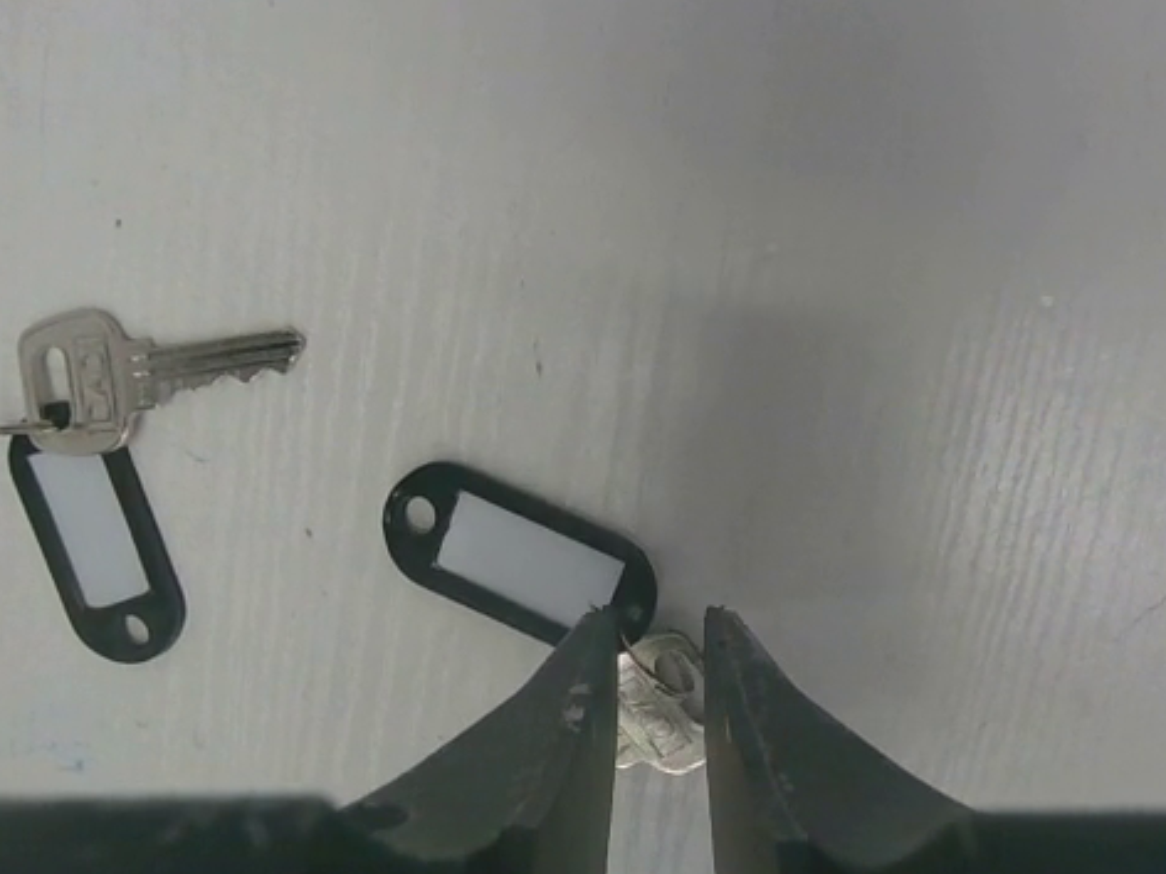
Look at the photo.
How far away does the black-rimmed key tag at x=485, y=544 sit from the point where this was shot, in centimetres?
Somewhere near 16.3 cm.
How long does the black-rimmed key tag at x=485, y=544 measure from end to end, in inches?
It's 1.9 in long.
